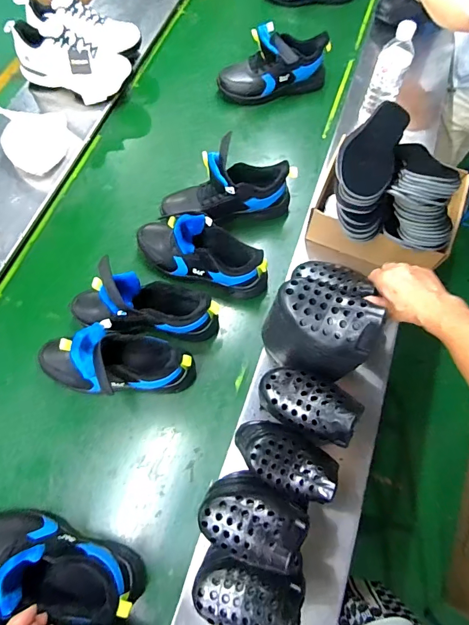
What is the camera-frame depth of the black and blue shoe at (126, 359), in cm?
67.8
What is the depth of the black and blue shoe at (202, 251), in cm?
75.7
